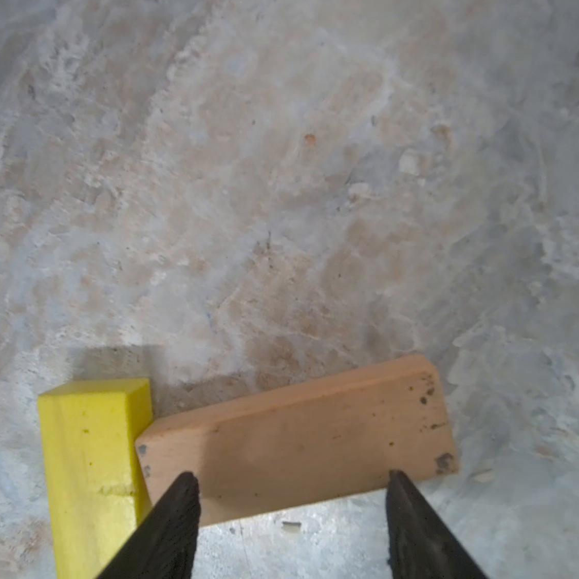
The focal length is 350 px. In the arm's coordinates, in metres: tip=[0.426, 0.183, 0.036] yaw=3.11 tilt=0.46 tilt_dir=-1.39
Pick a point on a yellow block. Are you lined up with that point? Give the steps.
Yellow block: pixel (94, 413)
Spot straight below the gripper: (290, 476)
Gap right in the image ≈ -0.060 m
Gap up in the image ≈ 0.015 m
Image right, in the arm's axes = (cos(yaw), sin(yaw)) = (cos(3.11), sin(3.11)) = (-1.000, 0.032)
Image up, in the arm's axes = (-sin(yaw), cos(yaw)) = (-0.032, -1.000)
Move = gap right × image right + gap up × image up = -0.060 × (-1.000, 0.032) + 0.015 × (-0.032, -1.000) = (0.060, -0.017) m
Target = tip + move = (0.426, 0.183) + (0.060, -0.017) = (0.486, 0.166) m
Length of the move = √(0.060² + (-0.017)²) = 0.062 m
Lined up (within 0.02 m)? 0.062 ≥ 0.02, so no
